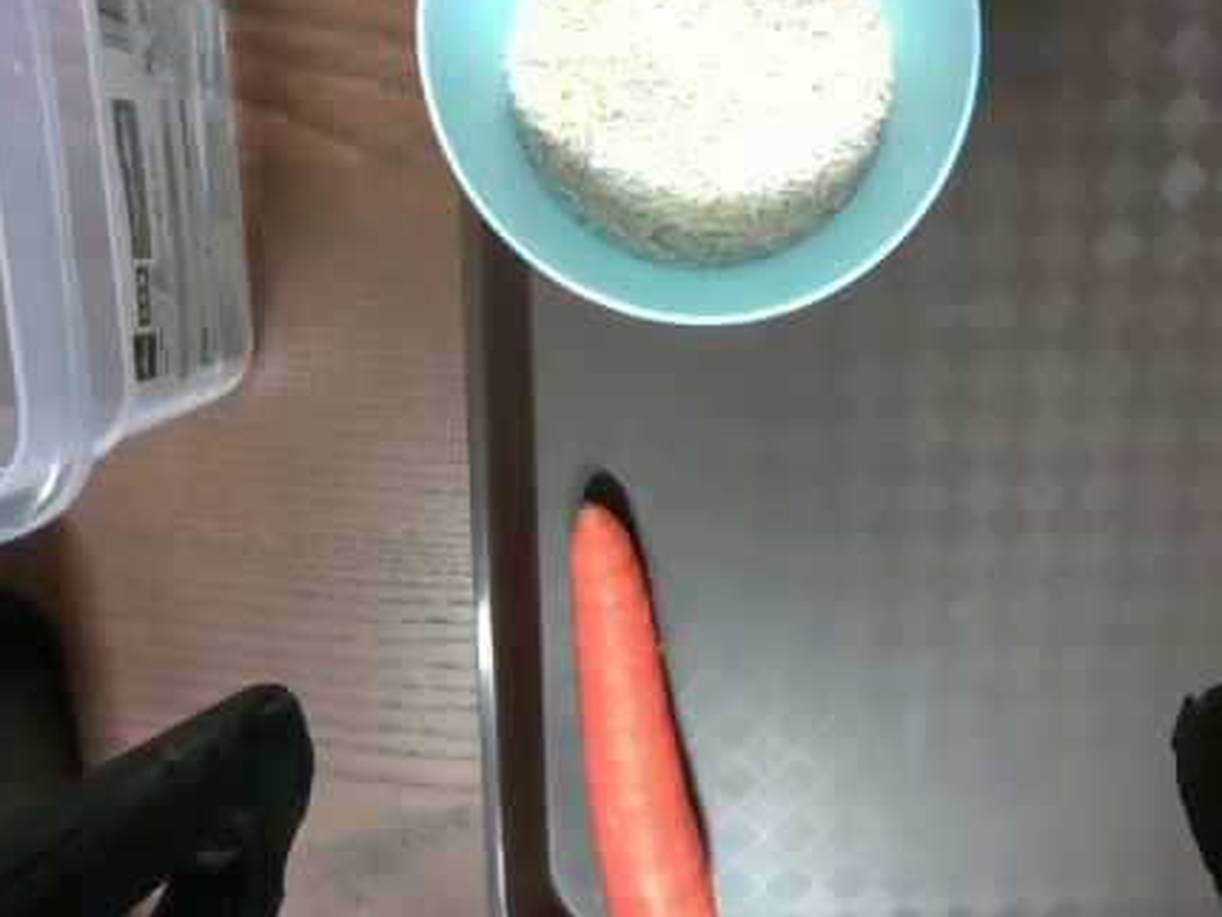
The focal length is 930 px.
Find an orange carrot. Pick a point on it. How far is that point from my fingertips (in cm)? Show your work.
Where the fingertips would meet: at (741, 735), depth ≈ 9.5 cm
Orange carrot: at (645, 830), depth ≈ 25.0 cm
Forward = object depth - fingertip depth = 25.0 - 9.5 = 15.5 cm
Right of the fingertips ≈ -2.8 cm
Down from the fingertips ≈ 8.1 cm
Total distance = √(forward² + right² + down²) = √(15.5² + (-2.8)² + 8.1²) = 17.7 cm
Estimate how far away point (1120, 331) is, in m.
0.263
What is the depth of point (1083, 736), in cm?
28.2
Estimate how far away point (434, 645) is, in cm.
26.4
